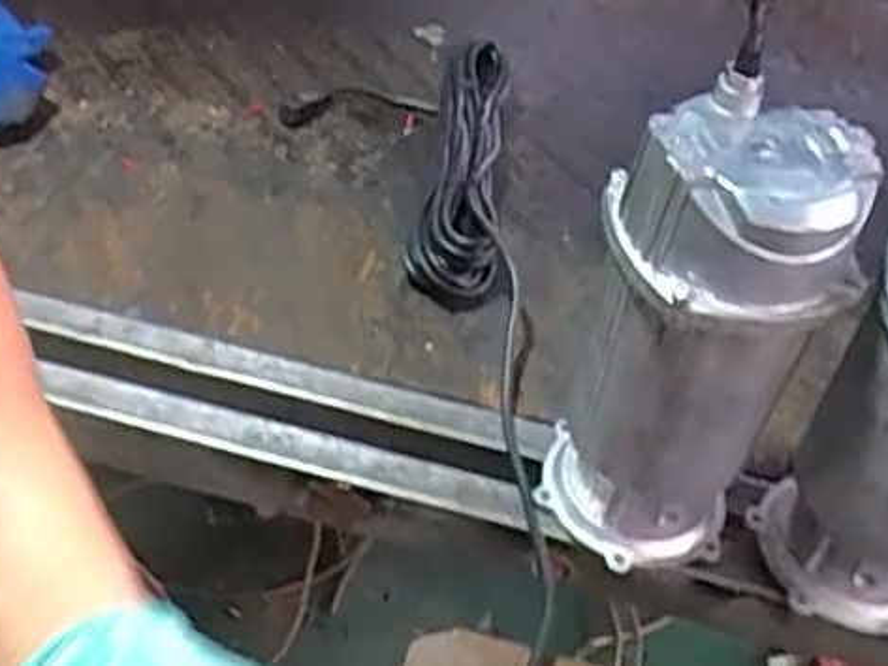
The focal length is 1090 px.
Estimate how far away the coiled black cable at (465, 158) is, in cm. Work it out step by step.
Endpoints: (465, 42), (453, 310)
Actual size ≈ 24.6 cm
Size in pixels = sqrt((465 - 453)^2 + (310 - 42)^2) = 268 px
Depth = focal length * actual size / size in pixels = 1090 * 24.6 / 268 = 100.1 cm
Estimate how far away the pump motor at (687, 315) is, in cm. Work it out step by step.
Endpoints: (824, 109), (579, 543)
Actual size ≈ 30.0 cm
Size in pixels = sqrt((824 - 579)^2 + (543 - 109)^2) = 498 px
Depth = focal length * actual size / size in pixels = 1090 * 30.0 / 498 = 65.7 cm
